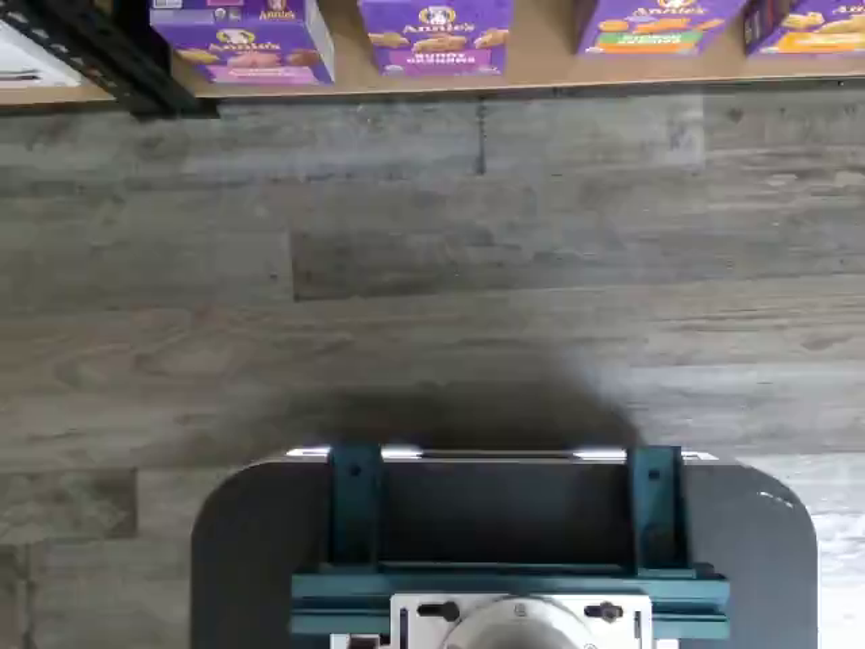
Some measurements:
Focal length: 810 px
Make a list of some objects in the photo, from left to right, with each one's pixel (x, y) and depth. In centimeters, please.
- purple snack box: [258, 42]; 76.7 cm
- purple snack box: [407, 37]; 80.0 cm

